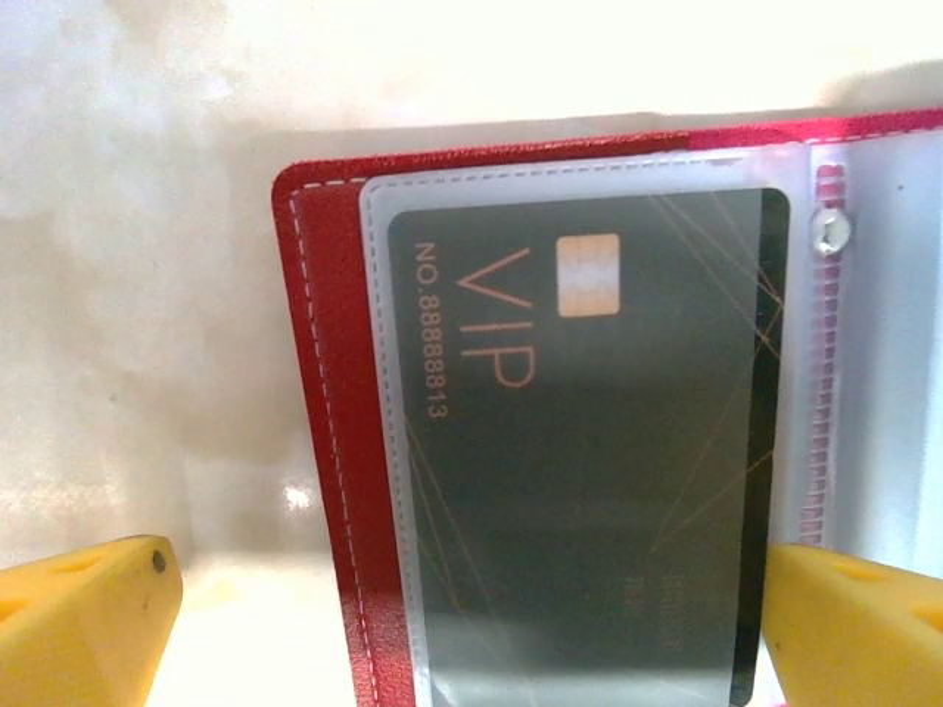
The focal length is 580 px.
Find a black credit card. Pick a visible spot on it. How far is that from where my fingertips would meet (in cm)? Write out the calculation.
Where the fingertips would meet: pixel (466, 569), depth: about 9.4 cm
Black credit card: pixel (587, 342), depth: about 8.3 cm
Forward = object depth - fingertip depth = 8.3 - 9.4 = -1.1 cm
Right of the fingertips: about 1.7 cm
Down from the fingertips: about -3.7 cm
Distance = sqrt(forward^2 + right^2 + down^2) = sqrt((-1.1)^2 + 1.7^2 + (-3.7)^2) = 4.2 cm
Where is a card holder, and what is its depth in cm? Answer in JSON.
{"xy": [833, 445], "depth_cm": 9.2}
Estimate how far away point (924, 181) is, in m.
0.079
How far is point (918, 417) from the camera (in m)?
0.087
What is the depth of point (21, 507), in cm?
9.8
